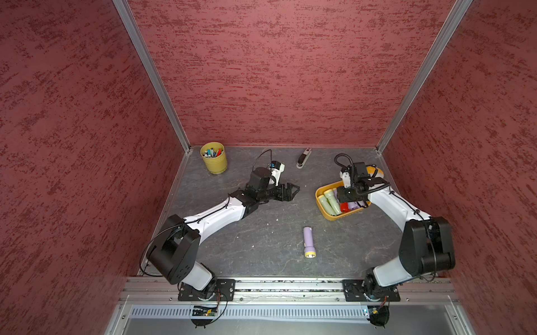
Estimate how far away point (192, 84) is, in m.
0.959
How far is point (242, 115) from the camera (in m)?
1.088
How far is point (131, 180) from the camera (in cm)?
78.9
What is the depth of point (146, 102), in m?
0.885
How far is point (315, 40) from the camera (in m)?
0.803
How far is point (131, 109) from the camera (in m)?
0.789
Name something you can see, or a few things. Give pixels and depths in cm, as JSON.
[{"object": "purple flashlight front", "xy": [309, 251], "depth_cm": 81.5}, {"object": "yellow pen cup", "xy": [214, 153], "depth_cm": 106.7}, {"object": "aluminium front rail", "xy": [135, 291], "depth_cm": 76.6}, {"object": "black beige stapler", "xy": [302, 160], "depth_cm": 112.0}]
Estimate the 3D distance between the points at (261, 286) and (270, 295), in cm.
4.5
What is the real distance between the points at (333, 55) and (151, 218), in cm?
107.6
